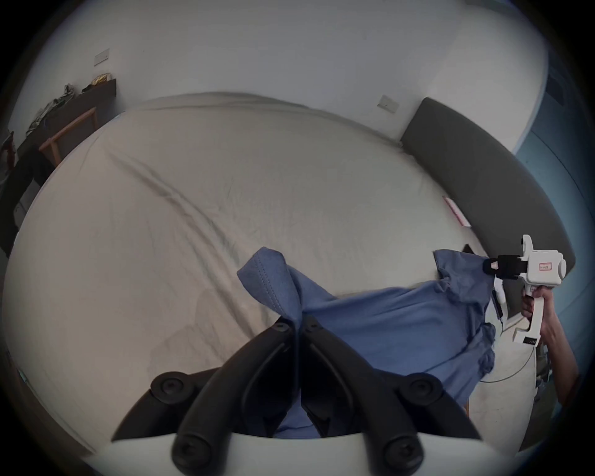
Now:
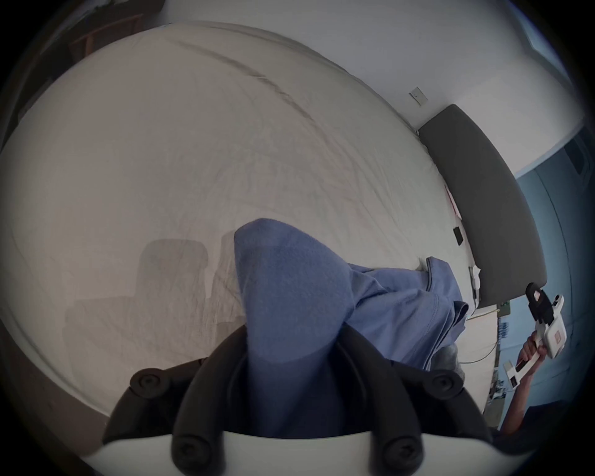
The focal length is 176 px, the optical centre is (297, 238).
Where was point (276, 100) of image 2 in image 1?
[177, 234]
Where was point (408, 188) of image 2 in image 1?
[381, 261]
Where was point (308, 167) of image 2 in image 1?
[203, 335]
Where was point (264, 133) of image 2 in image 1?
[159, 305]
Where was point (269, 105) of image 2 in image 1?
[167, 249]
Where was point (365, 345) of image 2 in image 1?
on the gripper
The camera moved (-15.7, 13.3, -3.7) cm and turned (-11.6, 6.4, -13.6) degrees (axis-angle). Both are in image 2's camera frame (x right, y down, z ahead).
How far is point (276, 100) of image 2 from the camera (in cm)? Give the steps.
In image 1: (177, 234)
Lens distortion: too large to triangulate
Estimated depth ≈ 22.9 cm
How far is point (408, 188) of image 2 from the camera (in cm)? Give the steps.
In image 1: (381, 261)
Lens distortion: too large to triangulate
Estimated depth ≈ 36.4 cm
